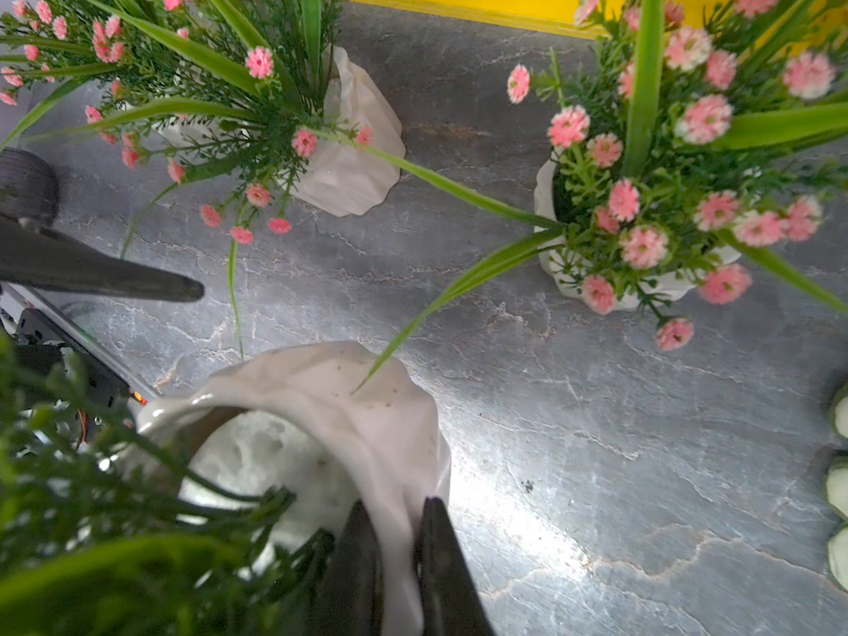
> left or right to line up w/ the white faceted pot at pixel x=347, y=181?
Left
> Along the gripper's pointing direction, would the white faceted pot at pixel x=347, y=181 lie beyond a 8.8 cm advance?
Yes
> How far is the white faceted pot at pixel x=347, y=181 from the tool's pointing line, up or down, in the wrist camera image?
3.6 cm up
